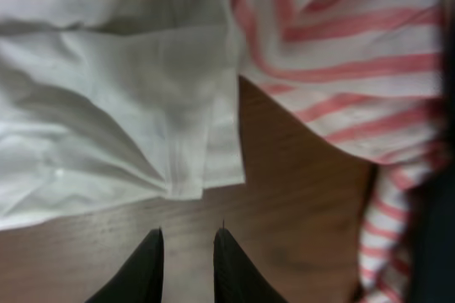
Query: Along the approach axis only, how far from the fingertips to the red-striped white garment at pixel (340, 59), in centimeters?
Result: Approx. 4.8 cm
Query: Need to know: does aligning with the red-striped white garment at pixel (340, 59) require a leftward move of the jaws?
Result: No
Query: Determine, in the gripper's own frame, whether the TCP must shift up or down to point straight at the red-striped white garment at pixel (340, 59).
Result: Up
